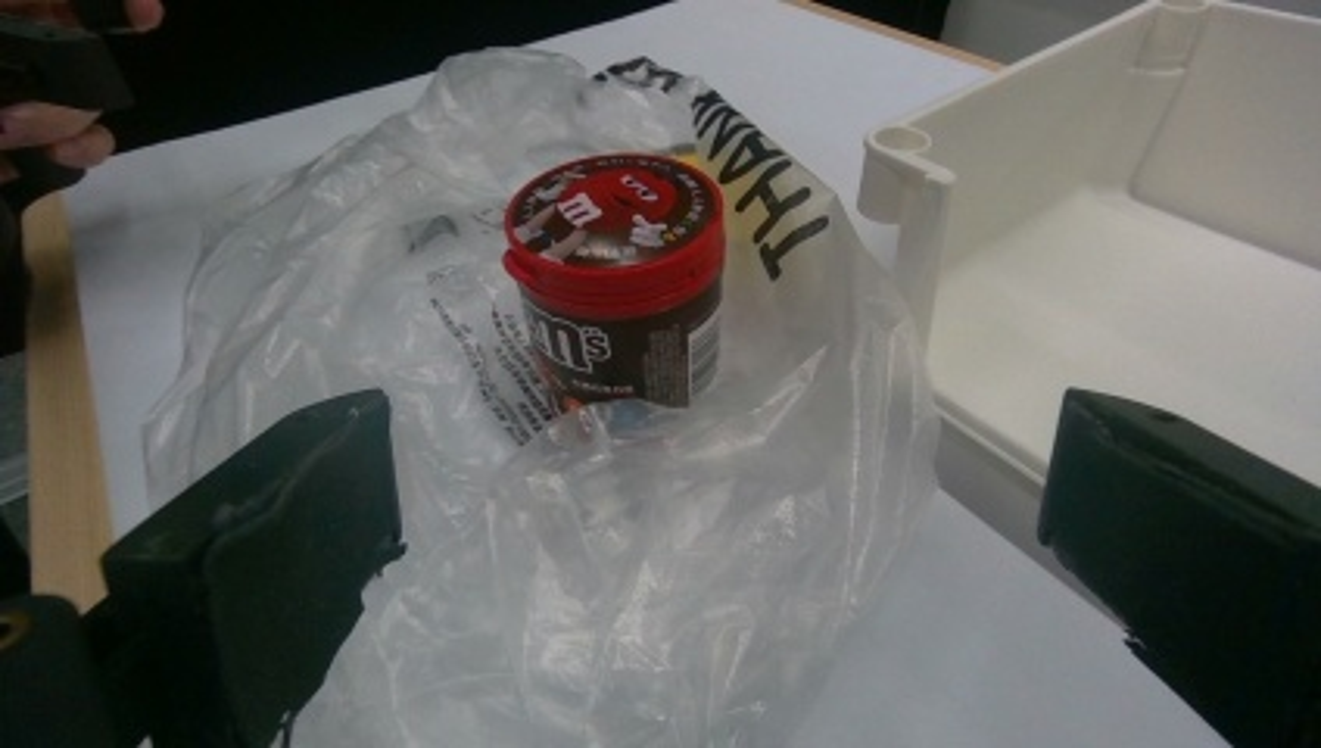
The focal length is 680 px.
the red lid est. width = 2.4 inches
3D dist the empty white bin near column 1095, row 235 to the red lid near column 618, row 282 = 9.3 inches
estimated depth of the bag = 6.6 inches
